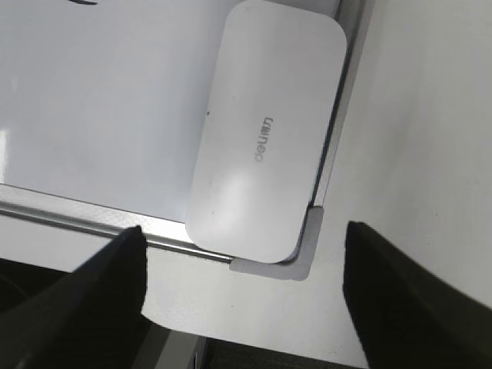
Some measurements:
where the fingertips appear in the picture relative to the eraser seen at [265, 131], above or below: Below.
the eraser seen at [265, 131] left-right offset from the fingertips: 1.3 cm to the right.
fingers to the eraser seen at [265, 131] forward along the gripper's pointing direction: 9.2 cm.
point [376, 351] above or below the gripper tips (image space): Below.
